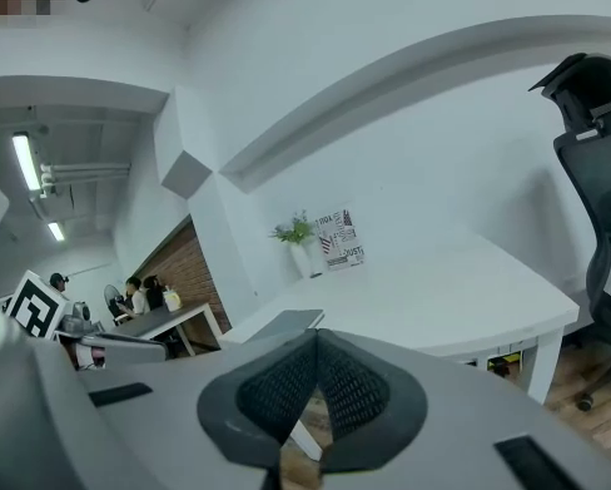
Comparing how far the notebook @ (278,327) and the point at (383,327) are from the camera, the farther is the notebook @ (278,327).
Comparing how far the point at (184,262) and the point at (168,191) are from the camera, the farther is the point at (184,262).
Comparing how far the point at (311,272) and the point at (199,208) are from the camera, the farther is the point at (199,208).
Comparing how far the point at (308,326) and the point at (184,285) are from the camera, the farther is the point at (184,285).
